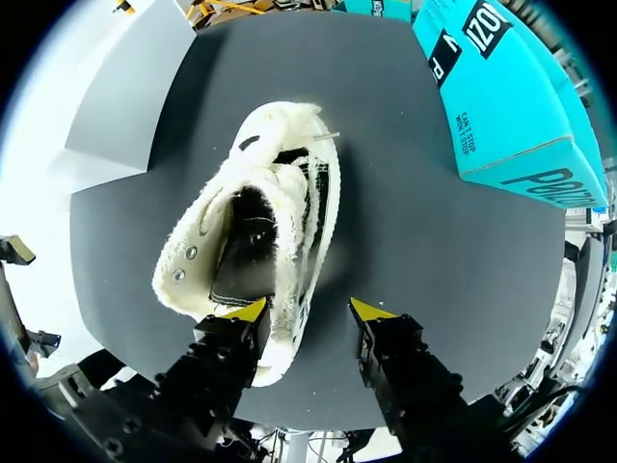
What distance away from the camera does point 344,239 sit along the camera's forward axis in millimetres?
189

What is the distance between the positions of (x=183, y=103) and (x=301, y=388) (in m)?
0.40

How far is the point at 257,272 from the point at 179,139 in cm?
20.6

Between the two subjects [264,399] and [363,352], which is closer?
[363,352]

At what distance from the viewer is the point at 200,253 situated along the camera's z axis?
0.385 ft

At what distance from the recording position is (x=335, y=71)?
0.616 feet

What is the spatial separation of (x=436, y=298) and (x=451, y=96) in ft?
0.77

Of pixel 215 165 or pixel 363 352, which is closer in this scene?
pixel 363 352

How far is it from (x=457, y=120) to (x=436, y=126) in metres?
0.03

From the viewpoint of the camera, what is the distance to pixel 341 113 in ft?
0.62

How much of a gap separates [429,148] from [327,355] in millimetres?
252

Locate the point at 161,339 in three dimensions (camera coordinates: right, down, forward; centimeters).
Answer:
(-21.7, 16.0, 20.4)

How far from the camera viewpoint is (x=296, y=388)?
193 millimetres

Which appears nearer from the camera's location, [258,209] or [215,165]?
[258,209]

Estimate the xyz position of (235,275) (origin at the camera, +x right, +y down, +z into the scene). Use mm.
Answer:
(-50, 30, 127)

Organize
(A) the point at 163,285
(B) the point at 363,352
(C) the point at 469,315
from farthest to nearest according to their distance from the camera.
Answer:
(C) the point at 469,315 → (A) the point at 163,285 → (B) the point at 363,352

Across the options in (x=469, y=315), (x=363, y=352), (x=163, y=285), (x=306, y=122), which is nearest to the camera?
(x=363, y=352)

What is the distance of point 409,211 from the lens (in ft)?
0.61

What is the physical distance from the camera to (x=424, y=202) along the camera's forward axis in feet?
0.60

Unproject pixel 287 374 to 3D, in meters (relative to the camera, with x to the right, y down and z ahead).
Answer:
(-0.027, 0.170, 0.193)

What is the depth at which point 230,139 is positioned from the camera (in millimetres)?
195

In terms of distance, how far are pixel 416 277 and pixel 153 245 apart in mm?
310

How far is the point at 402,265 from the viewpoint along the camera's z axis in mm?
185
